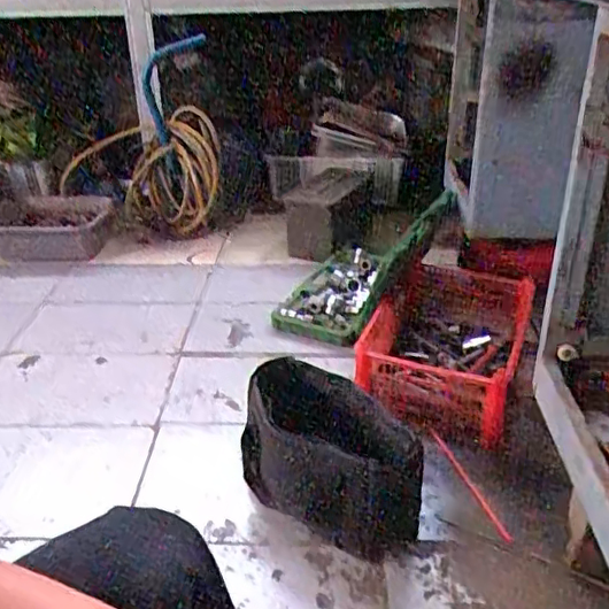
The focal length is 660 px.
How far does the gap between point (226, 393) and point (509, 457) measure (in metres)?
0.551

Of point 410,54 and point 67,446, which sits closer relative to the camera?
point 67,446

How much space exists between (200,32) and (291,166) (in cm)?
44.3

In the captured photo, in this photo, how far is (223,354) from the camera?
145.5 centimetres

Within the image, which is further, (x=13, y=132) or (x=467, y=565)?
(x=13, y=132)

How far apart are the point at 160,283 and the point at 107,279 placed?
6.22 inches

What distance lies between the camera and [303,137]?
1901 millimetres

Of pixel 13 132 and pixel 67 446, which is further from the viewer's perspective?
pixel 13 132

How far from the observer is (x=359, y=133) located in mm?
1972

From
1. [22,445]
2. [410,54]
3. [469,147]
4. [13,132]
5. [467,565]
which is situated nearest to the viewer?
[467,565]

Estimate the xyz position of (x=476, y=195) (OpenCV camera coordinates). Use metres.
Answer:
(0.401, -0.253, 1.536)

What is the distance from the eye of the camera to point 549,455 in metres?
1.010

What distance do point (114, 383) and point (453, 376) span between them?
684mm

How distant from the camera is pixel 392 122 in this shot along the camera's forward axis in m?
1.908

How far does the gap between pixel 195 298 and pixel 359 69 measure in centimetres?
88.0

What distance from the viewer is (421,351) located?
149.9 cm

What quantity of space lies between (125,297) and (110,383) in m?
0.388

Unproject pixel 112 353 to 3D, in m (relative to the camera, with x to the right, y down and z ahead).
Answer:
(-0.427, 0.108, 1.456)

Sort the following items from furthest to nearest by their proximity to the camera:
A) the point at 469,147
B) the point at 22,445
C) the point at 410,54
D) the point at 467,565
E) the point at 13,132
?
1. the point at 13,132
2. the point at 410,54
3. the point at 469,147
4. the point at 22,445
5. the point at 467,565

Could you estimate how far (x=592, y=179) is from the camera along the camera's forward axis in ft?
3.303

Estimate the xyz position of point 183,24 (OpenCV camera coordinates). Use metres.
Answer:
(-0.313, -0.723, 1.701)

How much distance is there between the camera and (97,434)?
1.215 metres

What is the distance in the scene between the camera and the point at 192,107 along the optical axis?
1759 mm
